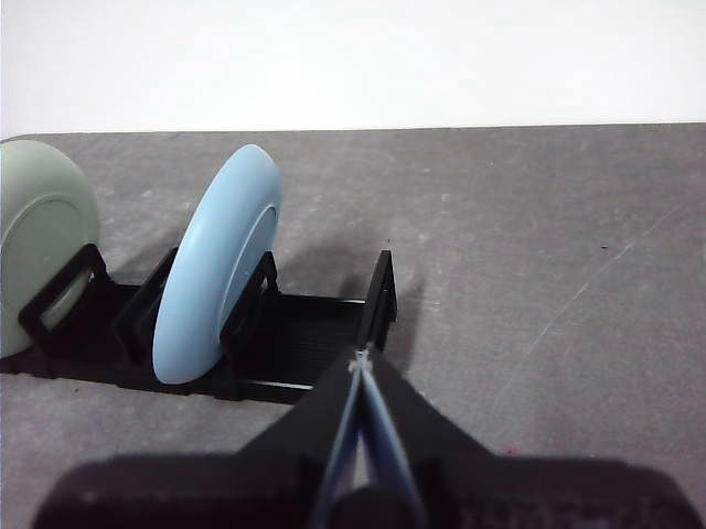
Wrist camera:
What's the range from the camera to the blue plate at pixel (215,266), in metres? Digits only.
0.320
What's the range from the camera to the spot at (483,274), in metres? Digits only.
0.508
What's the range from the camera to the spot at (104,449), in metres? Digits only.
0.401
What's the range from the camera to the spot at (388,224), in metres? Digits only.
0.596
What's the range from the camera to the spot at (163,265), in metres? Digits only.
0.455
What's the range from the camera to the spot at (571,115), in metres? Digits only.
0.732
